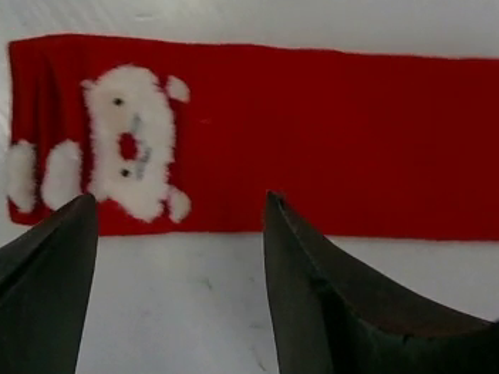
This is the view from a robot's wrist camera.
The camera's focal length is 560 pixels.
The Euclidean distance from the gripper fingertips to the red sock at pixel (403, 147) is 0.128 meters.
